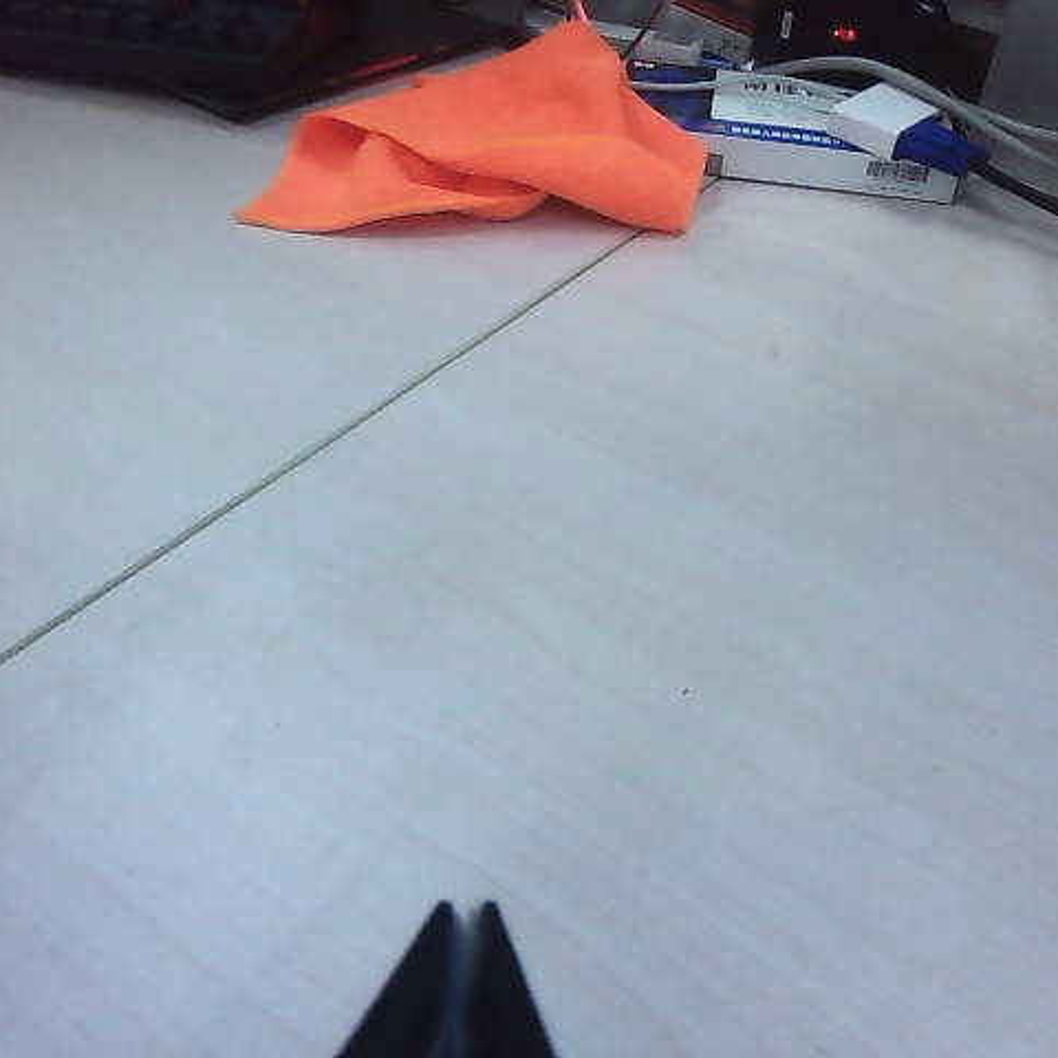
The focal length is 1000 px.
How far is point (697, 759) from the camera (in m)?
0.275
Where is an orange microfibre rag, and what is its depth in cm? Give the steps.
Position in the image: (536, 122)
Edges: (298, 126), (675, 126)
Apparent size = 675 - 298 = 377 px
Actual size ~ 19.4 cm
Depth = focal length * actual size / apparent size = 1000 * 19.4 / 377 = 51.5 cm
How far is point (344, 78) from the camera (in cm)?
59.7
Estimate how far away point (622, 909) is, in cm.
24.3
